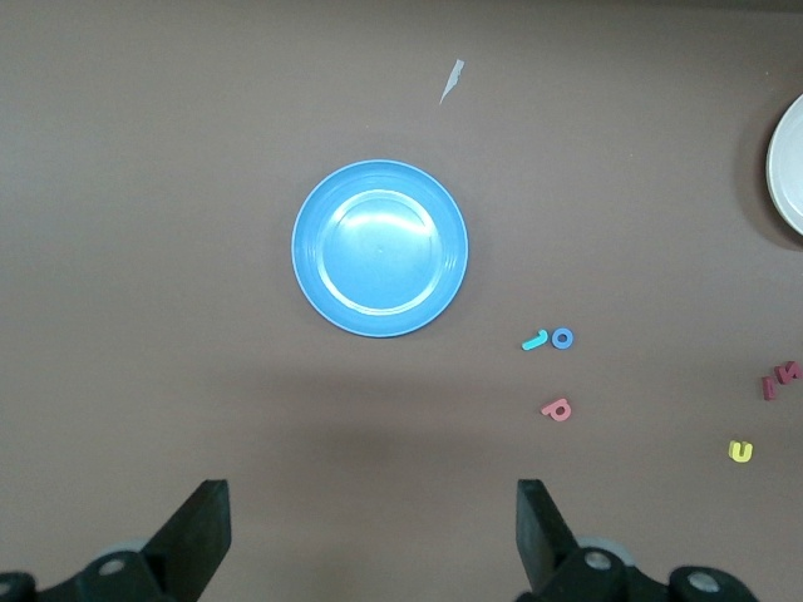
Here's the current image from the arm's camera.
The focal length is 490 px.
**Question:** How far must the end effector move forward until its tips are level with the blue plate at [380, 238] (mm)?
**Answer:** Around 408 mm.

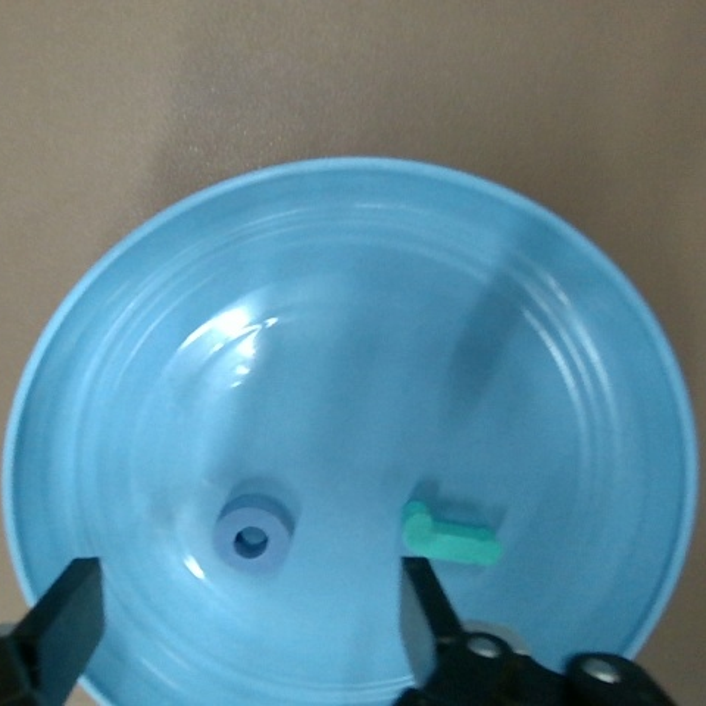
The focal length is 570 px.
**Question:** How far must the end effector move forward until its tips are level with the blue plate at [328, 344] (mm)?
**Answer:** Around 12 mm.

